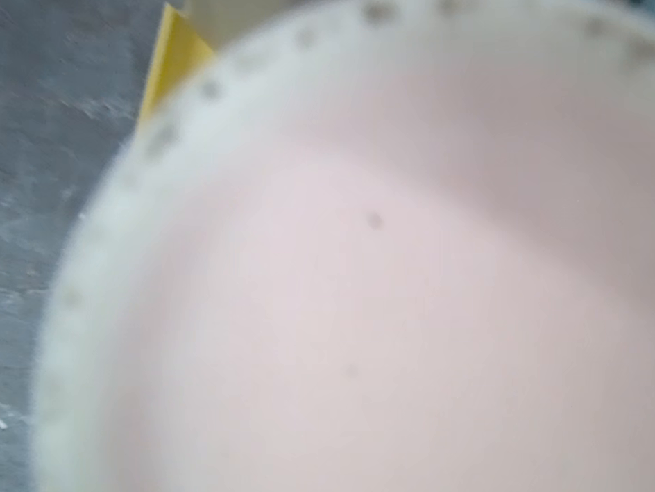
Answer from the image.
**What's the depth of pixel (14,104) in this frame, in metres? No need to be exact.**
The camera is 0.19 m from pixel (14,104).

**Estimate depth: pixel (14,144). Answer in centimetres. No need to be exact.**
Somewhere near 19 cm.

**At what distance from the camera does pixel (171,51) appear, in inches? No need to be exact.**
That's 7 in.

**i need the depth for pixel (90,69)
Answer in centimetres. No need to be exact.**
About 19 cm from the camera.

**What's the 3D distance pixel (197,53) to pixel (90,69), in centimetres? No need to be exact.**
~4 cm

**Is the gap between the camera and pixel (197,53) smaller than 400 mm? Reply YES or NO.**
YES.

